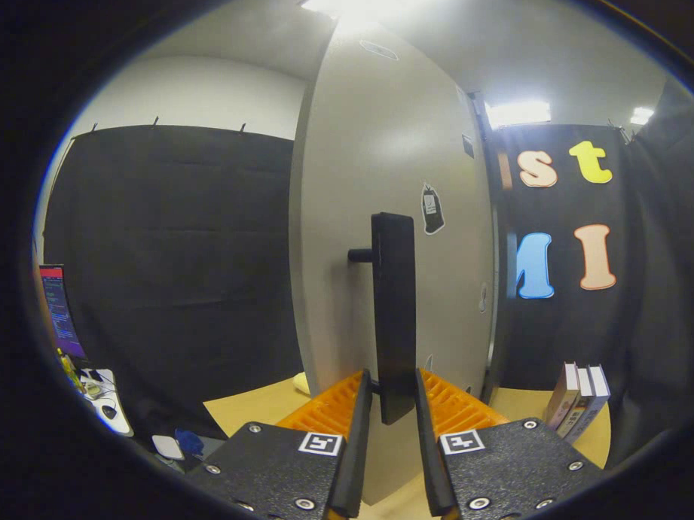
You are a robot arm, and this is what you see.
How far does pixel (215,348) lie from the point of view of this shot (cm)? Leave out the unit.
101.0
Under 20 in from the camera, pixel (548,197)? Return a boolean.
false
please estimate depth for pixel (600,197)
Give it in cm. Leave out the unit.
58.7
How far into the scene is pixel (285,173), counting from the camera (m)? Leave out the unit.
1.357
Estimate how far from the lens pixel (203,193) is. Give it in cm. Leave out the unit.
106.0
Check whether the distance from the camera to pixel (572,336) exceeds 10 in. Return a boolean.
true
